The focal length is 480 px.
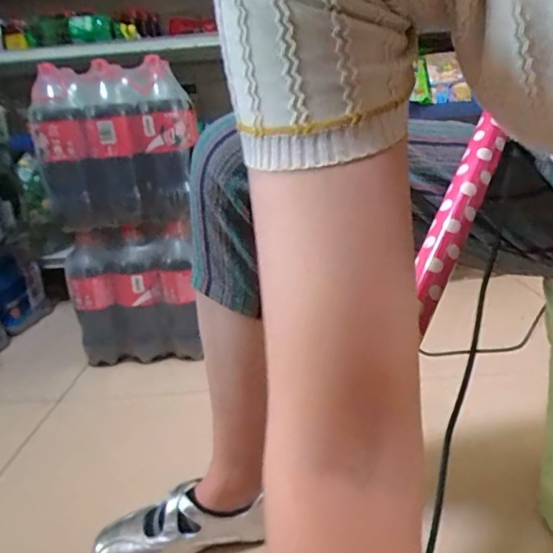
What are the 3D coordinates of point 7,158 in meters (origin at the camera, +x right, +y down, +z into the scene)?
(-0.804, -0.353, 1.426)

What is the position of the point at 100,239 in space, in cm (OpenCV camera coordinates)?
(-39.0, -8.2, 105.8)

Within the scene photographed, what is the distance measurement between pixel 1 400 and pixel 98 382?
0.208m

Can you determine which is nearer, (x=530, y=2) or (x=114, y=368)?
(x=530, y=2)

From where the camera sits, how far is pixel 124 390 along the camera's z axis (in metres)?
1.021

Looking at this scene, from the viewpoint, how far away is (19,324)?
1261mm

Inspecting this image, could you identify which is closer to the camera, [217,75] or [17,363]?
[17,363]

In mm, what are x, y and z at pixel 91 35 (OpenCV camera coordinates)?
(-605, -788, 1557)

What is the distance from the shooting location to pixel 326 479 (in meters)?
0.216

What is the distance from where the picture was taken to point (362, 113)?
20.8 cm

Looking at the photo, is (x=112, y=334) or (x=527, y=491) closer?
(x=527, y=491)

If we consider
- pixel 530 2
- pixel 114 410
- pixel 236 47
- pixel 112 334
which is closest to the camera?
pixel 530 2

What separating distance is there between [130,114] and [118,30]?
0.830 m

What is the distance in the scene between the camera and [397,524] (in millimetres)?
220

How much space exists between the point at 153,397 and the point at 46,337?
52.8cm

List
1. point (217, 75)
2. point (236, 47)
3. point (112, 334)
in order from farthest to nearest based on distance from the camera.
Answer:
point (217, 75), point (112, 334), point (236, 47)

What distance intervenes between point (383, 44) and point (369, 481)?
0.649 ft

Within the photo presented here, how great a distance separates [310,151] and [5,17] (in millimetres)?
2283

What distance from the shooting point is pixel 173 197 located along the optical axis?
3.377ft

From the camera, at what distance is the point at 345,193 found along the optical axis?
0.211 meters

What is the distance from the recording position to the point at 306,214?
21.9 cm

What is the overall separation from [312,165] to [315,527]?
16.1 cm

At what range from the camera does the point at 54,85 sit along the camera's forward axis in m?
1.033
